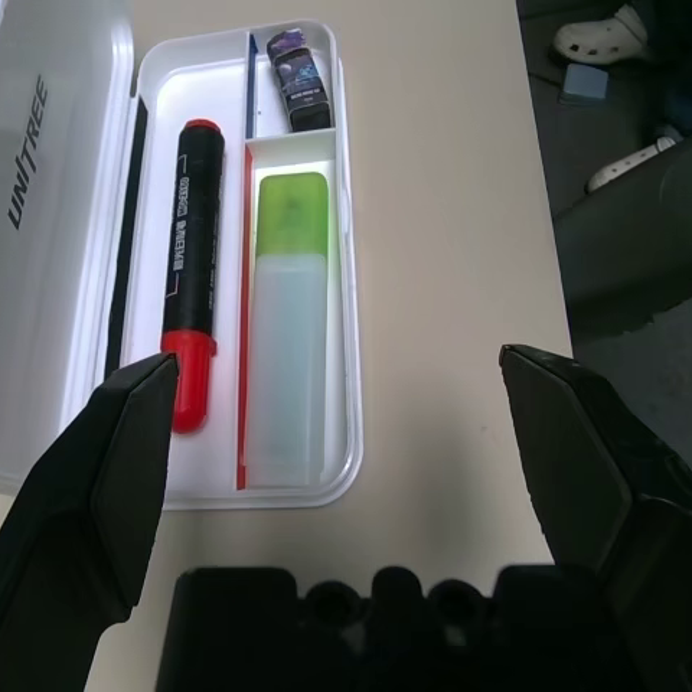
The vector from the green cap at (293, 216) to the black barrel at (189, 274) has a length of 2 inches.
